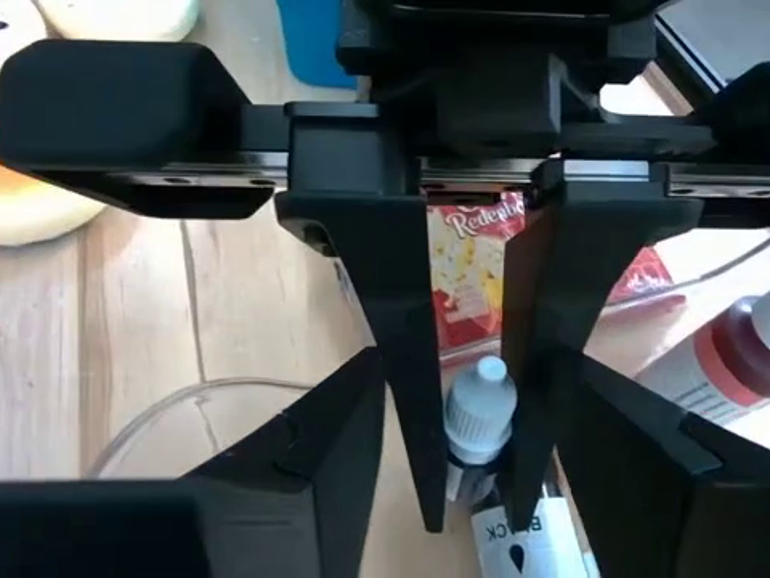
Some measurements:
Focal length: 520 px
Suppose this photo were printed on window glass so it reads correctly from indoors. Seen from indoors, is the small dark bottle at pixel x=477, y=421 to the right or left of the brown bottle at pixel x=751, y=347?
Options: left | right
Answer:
left
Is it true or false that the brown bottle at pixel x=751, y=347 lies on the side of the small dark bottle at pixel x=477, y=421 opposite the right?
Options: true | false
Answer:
false
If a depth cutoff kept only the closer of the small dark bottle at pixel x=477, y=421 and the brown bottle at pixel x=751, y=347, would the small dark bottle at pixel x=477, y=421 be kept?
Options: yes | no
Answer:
yes
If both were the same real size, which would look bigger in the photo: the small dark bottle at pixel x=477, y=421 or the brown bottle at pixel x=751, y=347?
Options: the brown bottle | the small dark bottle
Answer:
the small dark bottle
